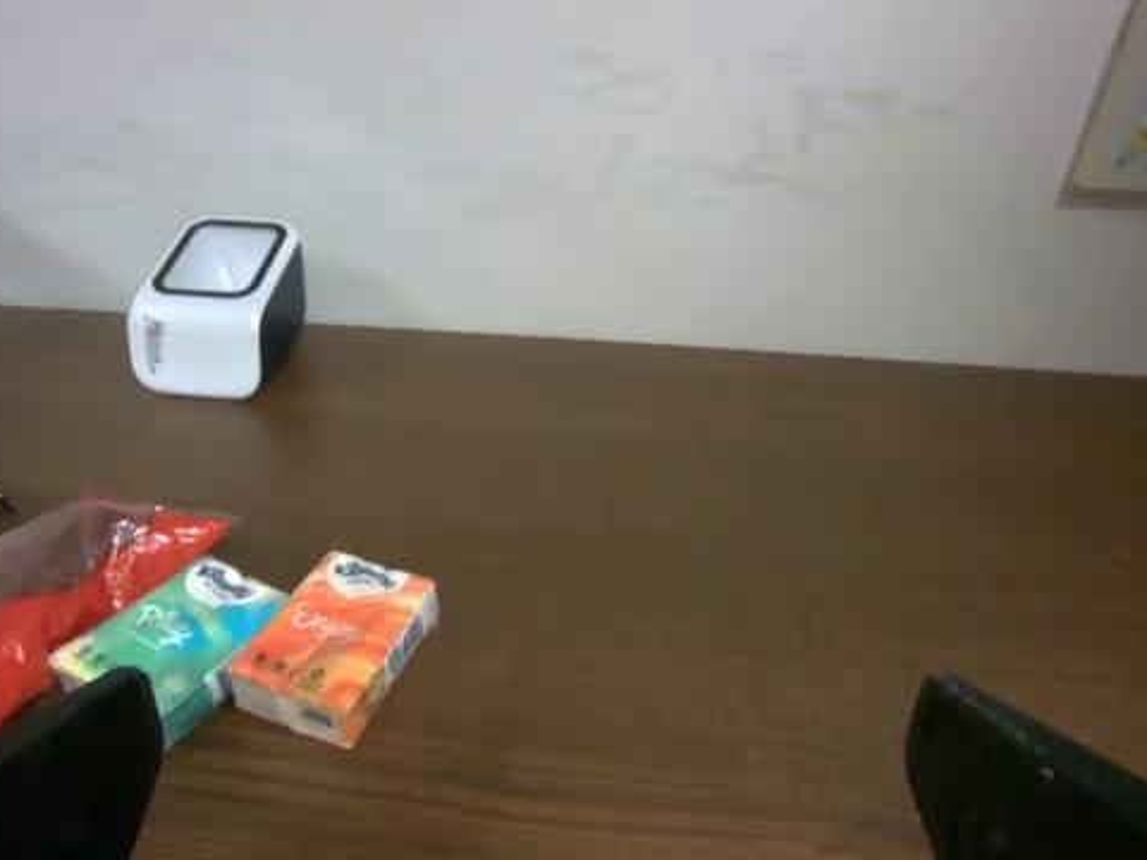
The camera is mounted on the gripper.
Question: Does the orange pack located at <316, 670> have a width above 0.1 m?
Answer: no

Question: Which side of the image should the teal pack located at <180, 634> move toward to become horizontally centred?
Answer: right

